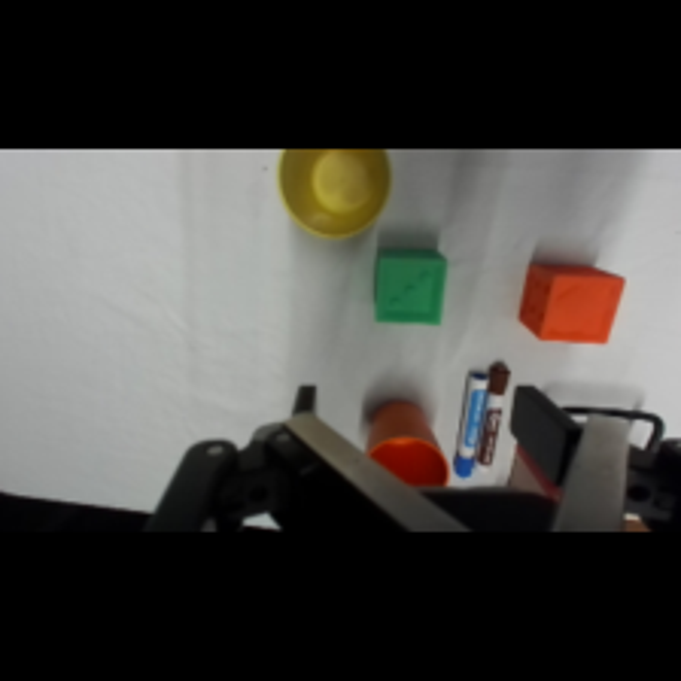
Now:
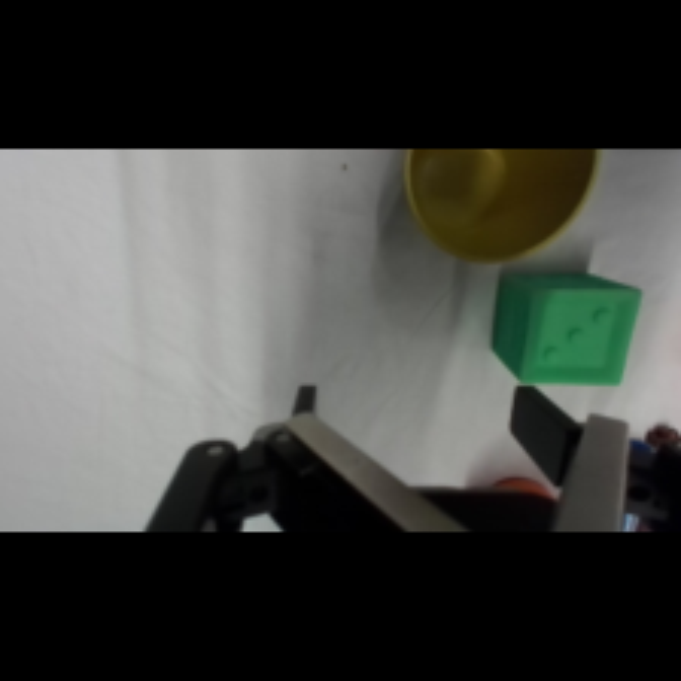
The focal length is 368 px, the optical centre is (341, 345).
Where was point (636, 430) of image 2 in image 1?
[481, 365]
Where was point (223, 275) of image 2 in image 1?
[182, 243]
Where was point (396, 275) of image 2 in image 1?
[305, 247]
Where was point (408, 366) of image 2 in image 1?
[317, 314]
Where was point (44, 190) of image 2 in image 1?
[52, 176]
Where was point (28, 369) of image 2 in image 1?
[41, 310]
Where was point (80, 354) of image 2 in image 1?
[79, 299]
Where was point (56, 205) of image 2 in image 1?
[61, 188]
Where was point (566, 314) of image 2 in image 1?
[402, 275]
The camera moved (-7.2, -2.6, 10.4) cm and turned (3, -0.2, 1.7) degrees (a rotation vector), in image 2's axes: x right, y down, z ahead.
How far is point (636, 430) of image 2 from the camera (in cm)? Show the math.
Match in image 1: (481, 365)
Lens distortion: small
Corrected for the turn = (481, 365) rotated by (-3, 0.2, -1.7) degrees = (484, 380)
Shift in x = 484 - 636 = -152 px
Pixels from centre = 484 - 341 = 143 px
Depth = (focal length × move right - pixels from centre × move ahead) / shift = (368 × (-7.2) - 143 × 10.4) / (-152) = (-2649.6 - 1487.2) / (-152) = -4136.8 / (-152) = 27.2 cm
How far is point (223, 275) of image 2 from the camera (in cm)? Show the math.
Match in image 1: (182, 243)
Lens distortion: small
Corrected for the turn = (182, 243) rotated by (-3, 0.2, -1.7) degrees = (183, 268)
Shift in x = 183 - 223 = -40 px
Pixels from centre = 183 - 341 = -158 px
Depth = (focal length × move right - pixels from centre × move ahead) / shift = (368 × (-7.2) - (-158) × 10.4) / (-40) = (-2649.6 - (-1643.2)) / (-40) = -1006.4 / (-40) = 25.2 cm
